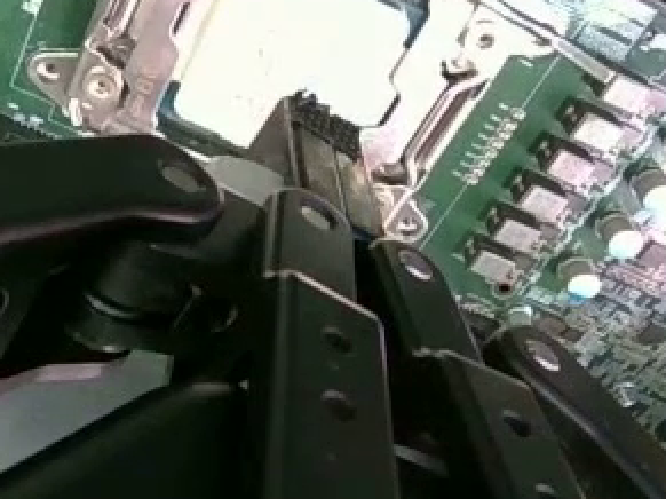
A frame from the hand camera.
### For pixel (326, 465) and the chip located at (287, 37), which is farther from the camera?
The chip located at (287, 37).

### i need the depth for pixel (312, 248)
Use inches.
Roughly 4.5 in.

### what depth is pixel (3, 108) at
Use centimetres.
Roughly 20.5 cm.

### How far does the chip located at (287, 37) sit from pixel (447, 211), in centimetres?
Roughly 6.3 cm.

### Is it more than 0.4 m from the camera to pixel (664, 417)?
No.

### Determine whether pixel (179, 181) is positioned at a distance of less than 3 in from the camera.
No.

